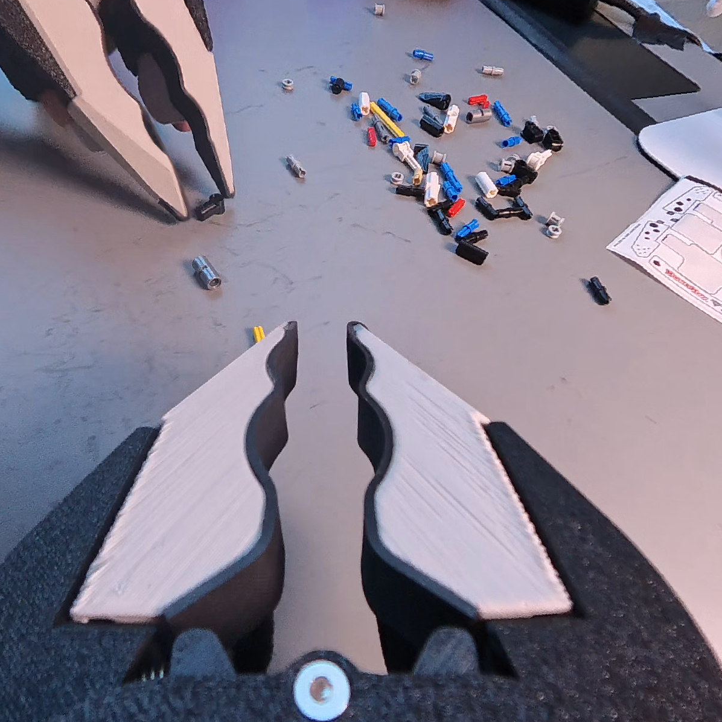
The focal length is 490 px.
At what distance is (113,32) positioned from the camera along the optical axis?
239 mm

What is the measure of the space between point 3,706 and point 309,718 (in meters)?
0.03

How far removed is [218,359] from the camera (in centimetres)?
20.4

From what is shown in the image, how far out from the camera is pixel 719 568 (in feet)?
0.63

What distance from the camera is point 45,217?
0.760 ft

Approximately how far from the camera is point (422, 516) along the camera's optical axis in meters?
0.08

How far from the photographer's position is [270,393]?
0.10m

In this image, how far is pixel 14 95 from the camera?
28.1cm

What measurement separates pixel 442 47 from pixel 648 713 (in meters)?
0.46

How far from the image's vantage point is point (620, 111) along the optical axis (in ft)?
1.29

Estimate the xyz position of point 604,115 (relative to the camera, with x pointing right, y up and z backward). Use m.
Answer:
(0.178, 0.181, -0.385)

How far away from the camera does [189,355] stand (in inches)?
7.96

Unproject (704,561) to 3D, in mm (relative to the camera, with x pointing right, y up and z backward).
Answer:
(128, -77, -192)

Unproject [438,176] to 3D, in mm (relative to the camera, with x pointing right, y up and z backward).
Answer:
(45, 112, -307)
